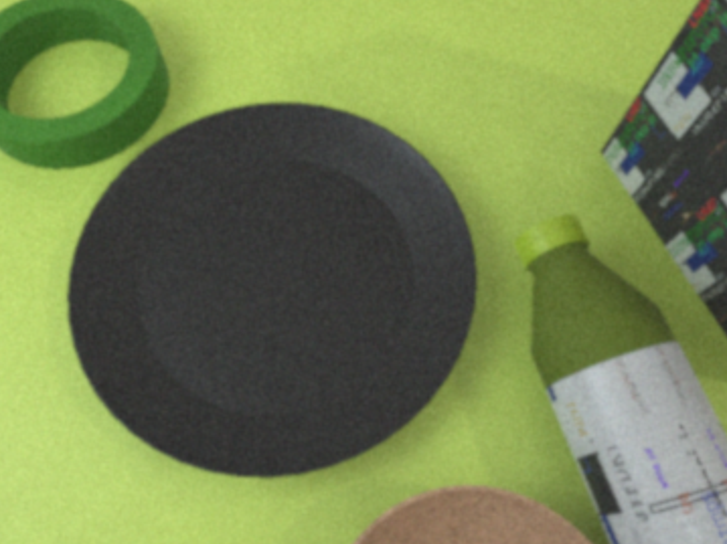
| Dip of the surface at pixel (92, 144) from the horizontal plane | 89° |
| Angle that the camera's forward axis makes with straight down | 23° |
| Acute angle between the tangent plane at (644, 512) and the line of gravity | 42° |
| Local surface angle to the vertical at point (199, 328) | 90° |
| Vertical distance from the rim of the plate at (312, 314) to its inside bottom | 0.013 metres |
